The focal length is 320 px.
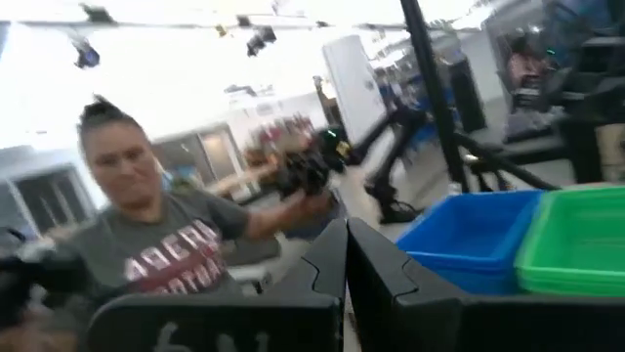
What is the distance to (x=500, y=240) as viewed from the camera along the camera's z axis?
15.05 inches

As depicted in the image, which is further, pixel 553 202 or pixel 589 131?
pixel 589 131

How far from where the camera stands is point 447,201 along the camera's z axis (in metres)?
0.430

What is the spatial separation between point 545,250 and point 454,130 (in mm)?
547

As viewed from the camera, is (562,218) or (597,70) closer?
(562,218)

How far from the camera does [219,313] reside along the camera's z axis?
35 millimetres

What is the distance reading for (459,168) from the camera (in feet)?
2.581

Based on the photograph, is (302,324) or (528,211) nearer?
(302,324)

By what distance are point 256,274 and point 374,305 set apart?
1.085 metres

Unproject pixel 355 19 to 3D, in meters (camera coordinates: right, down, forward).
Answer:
(0.510, -1.940, 3.917)

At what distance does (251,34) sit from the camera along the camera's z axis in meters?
3.867

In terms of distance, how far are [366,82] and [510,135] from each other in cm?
221.2

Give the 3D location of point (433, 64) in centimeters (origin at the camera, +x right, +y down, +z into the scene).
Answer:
(28.0, -26.7, 75.3)

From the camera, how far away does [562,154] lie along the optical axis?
1.087m

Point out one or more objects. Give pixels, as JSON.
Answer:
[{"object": "person", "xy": [147, 225]}]

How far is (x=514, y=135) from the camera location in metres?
1.278

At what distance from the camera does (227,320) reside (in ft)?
0.116

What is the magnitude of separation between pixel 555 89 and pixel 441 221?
323mm
